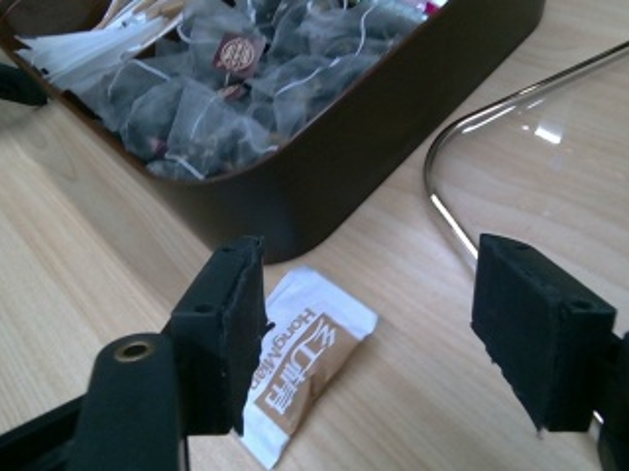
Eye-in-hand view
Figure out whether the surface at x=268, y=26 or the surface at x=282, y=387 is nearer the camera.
surface at x=282, y=387
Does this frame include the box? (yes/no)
Yes
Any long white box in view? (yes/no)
No
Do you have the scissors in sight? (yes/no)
No
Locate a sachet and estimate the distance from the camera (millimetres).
x=305, y=369, 163 mm
